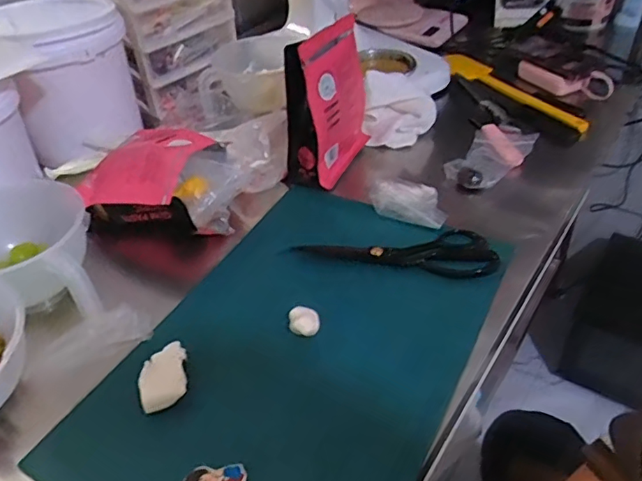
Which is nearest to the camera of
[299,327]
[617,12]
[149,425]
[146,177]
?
[149,425]

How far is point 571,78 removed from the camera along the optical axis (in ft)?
2.76

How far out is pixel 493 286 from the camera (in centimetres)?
57.2

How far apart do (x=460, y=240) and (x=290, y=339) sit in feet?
0.72

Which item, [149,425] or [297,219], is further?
[297,219]

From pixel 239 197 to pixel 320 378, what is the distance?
303mm

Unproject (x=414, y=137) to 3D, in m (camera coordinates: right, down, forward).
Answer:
(0.137, -0.150, 0.795)

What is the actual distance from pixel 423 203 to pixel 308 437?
1.034 ft

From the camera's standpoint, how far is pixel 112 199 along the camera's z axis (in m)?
0.62

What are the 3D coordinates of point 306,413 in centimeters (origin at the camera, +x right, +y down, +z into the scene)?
(-1.3, 15.3, 48.0)

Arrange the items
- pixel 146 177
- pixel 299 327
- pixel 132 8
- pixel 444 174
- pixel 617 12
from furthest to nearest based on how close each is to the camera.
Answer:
pixel 617 12 → pixel 132 8 → pixel 444 174 → pixel 146 177 → pixel 299 327

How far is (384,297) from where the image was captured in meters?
0.57

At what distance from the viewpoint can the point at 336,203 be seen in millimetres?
664

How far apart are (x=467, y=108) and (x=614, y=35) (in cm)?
46.8

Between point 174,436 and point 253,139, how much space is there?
0.40 metres

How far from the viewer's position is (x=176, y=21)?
36.36 inches

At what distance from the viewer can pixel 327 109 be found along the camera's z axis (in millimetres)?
682

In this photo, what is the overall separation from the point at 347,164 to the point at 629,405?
937 millimetres

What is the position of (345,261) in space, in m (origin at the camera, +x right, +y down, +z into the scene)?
(0.027, 0.023, 0.600)

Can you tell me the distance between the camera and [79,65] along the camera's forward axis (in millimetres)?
723

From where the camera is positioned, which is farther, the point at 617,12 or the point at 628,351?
the point at 628,351

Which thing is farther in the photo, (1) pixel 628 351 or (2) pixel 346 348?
(1) pixel 628 351

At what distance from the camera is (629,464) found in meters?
0.39
